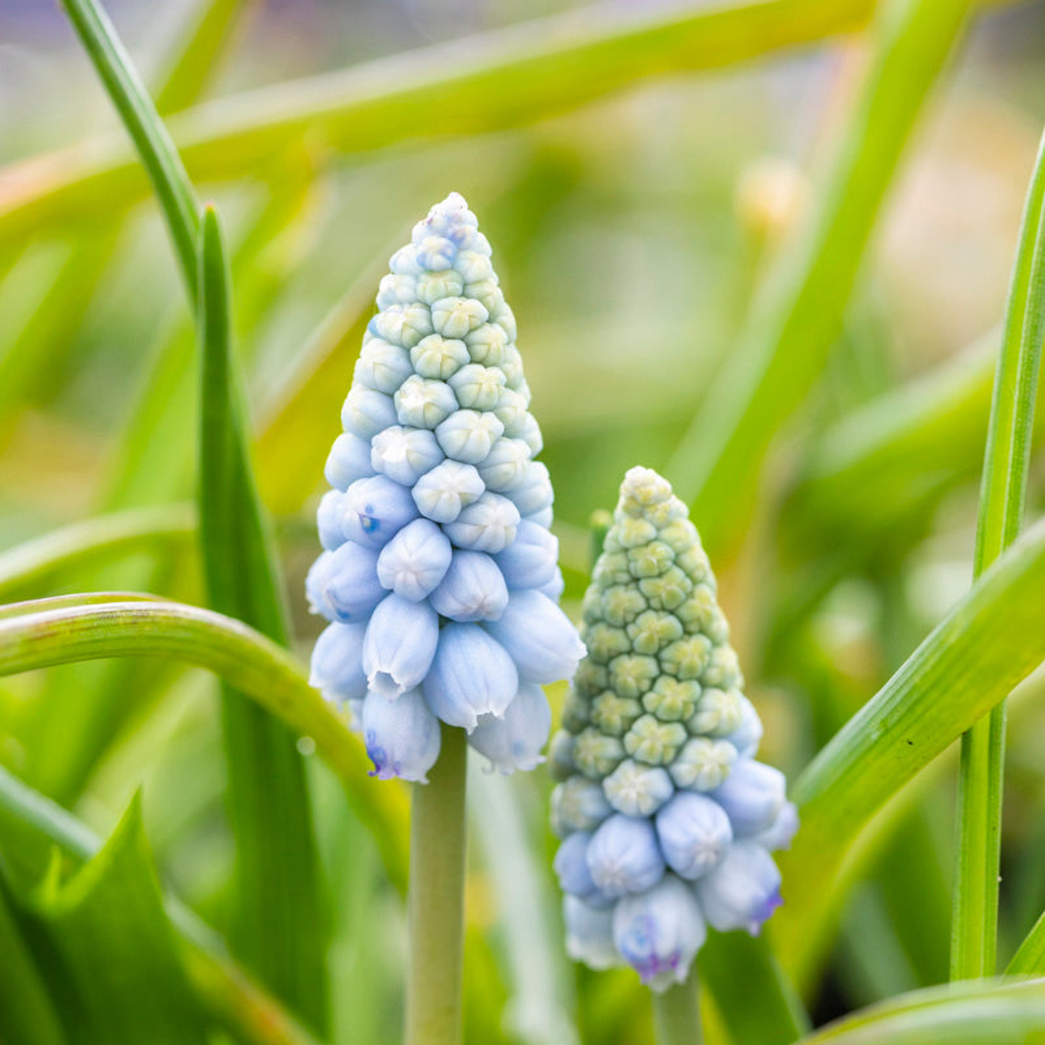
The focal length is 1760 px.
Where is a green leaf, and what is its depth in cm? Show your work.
Pixel: (251, 729)
Opposite edges: (205, 213), (310, 1023)
Size in the image = √((310 − 205)² + (1023 − 213)²) = 817 px
Physical size ≈ 5.2 cm
Distance = focal length × physical size / size in the image = 1760 × 5.2 / 817 = 11.2 cm
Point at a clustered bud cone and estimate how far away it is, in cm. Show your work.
Pixel: (442, 523)
Opposite edges: (426, 773), (436, 209)
Size in the image = √((436 − 426)² + (773 − 209)²) = 564 px
Physical size ≈ 2.8 cm
Distance = focal length × physical size / size in the image = 1760 × 2.8 / 564 = 8.7 cm
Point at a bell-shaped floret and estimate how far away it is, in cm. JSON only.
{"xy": [660, 933], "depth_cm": 9.1}
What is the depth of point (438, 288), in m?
0.084
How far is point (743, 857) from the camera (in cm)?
9.4
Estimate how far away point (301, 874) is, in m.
0.116
